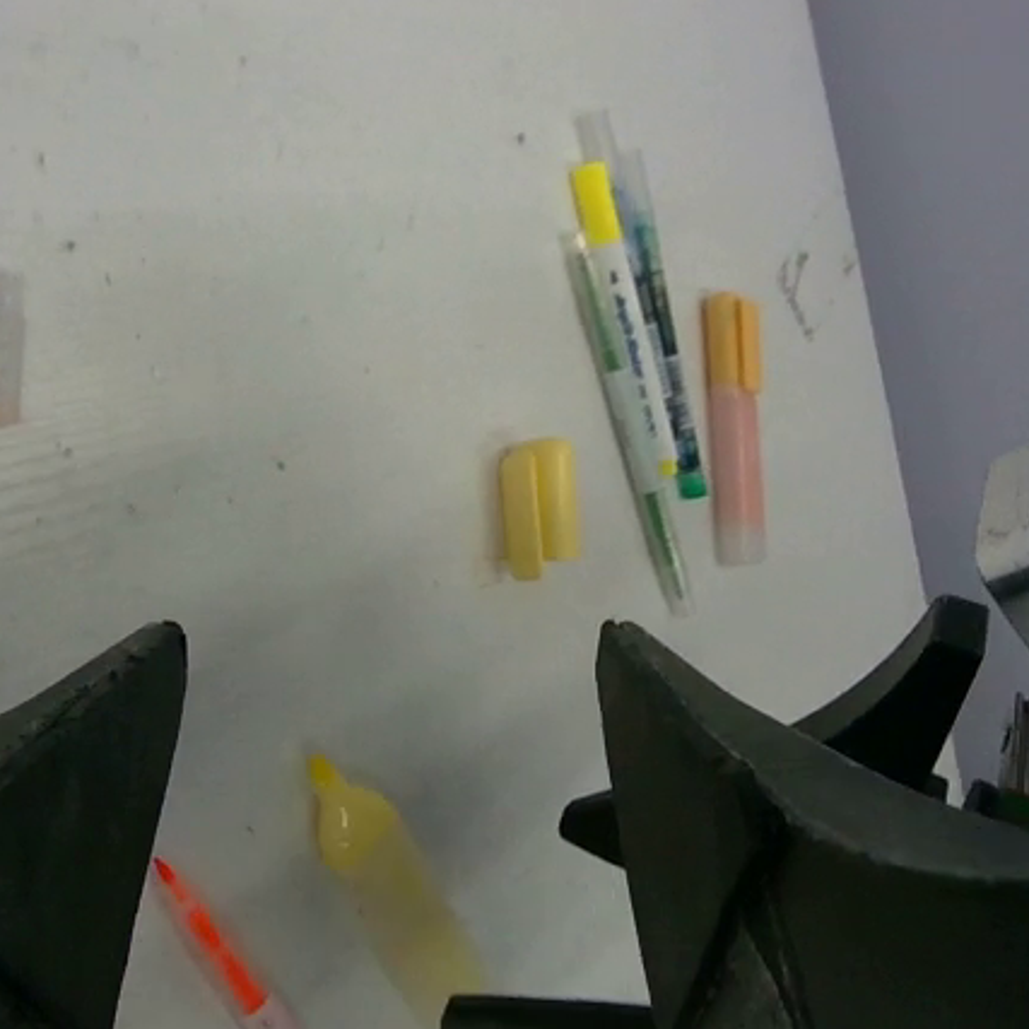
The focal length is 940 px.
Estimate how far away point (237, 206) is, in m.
0.25
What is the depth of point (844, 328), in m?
0.52
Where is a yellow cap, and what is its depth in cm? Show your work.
Position in the image: (589, 179)
Opposite edges: (587, 165), (603, 245)
Apparent span = √((603 - 587)² + (245 - 165)²) = 82 px
Real span ≈ 3.1 cm
Distance from the camera = focal length · real span / apparent span = 940 · 3.1 / 82 = 35.5 cm
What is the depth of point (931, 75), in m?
0.54
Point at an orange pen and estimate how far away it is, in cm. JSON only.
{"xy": [196, 924], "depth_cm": 21.8}
